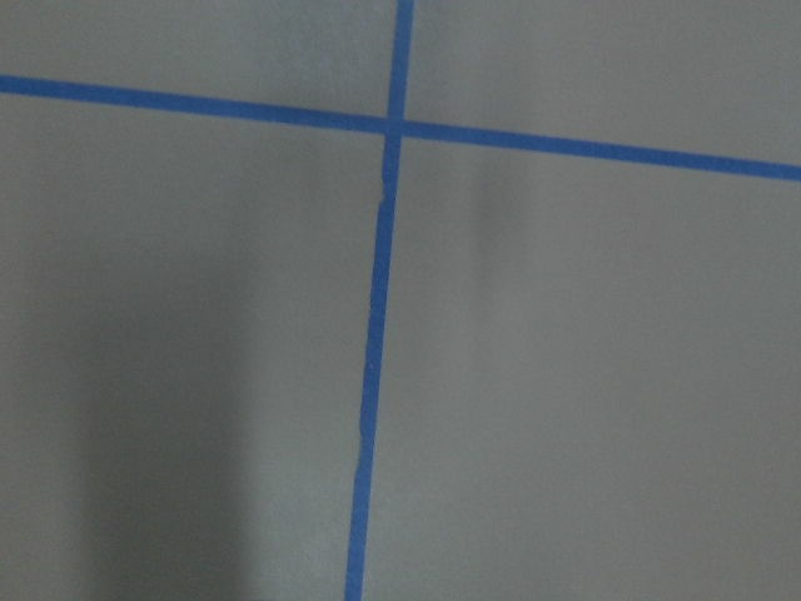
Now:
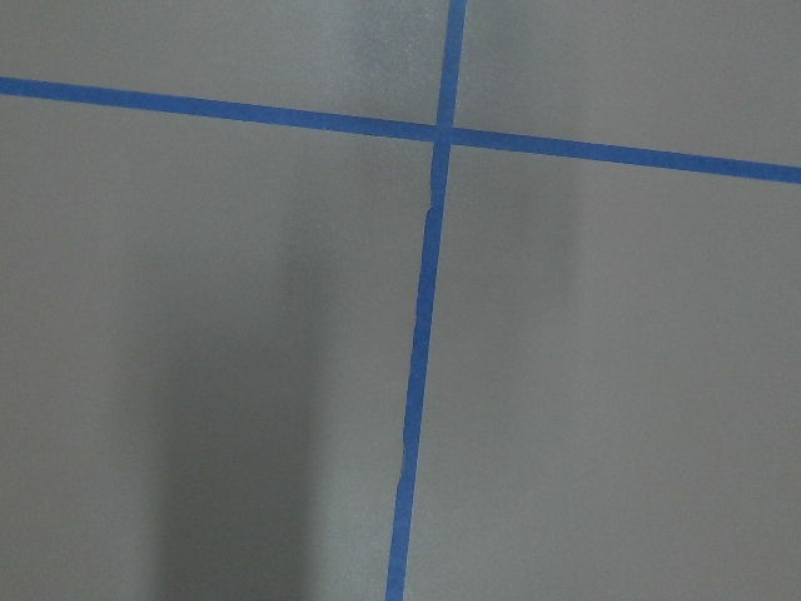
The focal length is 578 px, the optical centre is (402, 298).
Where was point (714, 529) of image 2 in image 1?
[653, 500]
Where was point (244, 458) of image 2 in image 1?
[201, 453]
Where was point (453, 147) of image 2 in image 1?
[405, 139]
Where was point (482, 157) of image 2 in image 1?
[432, 149]
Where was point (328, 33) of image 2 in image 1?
[275, 22]
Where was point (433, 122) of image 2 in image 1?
[384, 114]
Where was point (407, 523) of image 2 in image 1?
[365, 509]
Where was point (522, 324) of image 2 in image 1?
[473, 313]
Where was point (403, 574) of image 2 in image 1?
[362, 557]
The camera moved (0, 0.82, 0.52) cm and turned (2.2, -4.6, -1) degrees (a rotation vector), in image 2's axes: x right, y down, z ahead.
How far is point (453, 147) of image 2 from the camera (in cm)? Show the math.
In image 1: (405, 139)
Lens distortion: small
With the camera's turn undone = (405, 139) rotated by (-2.2, 4.6, 1) degrees = (454, 163)
Parallax in y = 163 - 147 = 16 px
Pixels from centre = 163 - 298 = -135 px
Depth = (focal length * move down - pixels from centre * move ahead) / parallax = (578 * 0.82 - (-135) * 0.52) / 16 = (473.96 - (-70.2)) / 16 = 544.16 / 16 = 34.0 cm
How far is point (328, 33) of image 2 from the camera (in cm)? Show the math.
In image 1: (275, 22)
Lens distortion: small
With the camera's turn undone = (275, 22) rotated by (-2.2, 4.6, 1) degrees = (329, 51)
Parallax in y = 51 - 33 = 18 px
Pixels from centre = 51 - 298 = -247 px
Depth = (focal length * move down - pixels from centre * move ahead) / parallax = (578 * 0.82 - (-247) * 0.52) / 18 = (473.96 - (-128.44)) / 18 = 602.4 / 18 = 33.5 cm
